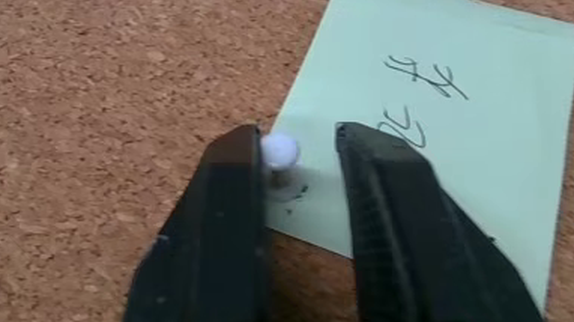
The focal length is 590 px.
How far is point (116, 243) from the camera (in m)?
0.10
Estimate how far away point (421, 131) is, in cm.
10.8
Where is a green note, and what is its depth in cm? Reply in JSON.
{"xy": [460, 75], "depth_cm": 11.6}
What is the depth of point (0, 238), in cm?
9.7
